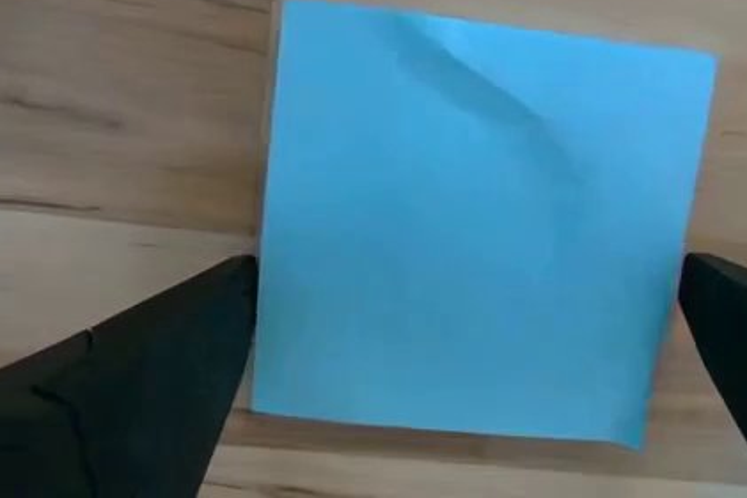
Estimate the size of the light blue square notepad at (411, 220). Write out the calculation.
Actual span ≈ 7.7 cm
Endpoints: (263, 204), (681, 250)
Span in pixels = sqrt((681 - 263)^2 + (250 - 204)^2) = 421 px
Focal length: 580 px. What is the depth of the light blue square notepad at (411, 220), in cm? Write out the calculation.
Depth = focal length * actual span / span in pixels = 580 * 7.7 / 421 = 10.6 cm
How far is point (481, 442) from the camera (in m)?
0.115
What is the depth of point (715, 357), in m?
0.096
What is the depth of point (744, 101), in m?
0.105
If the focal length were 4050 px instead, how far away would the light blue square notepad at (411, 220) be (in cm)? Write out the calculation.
Depth = focal length * actual span / span in pixels = 4050 * 7.7 / 421 = 74.1 cm
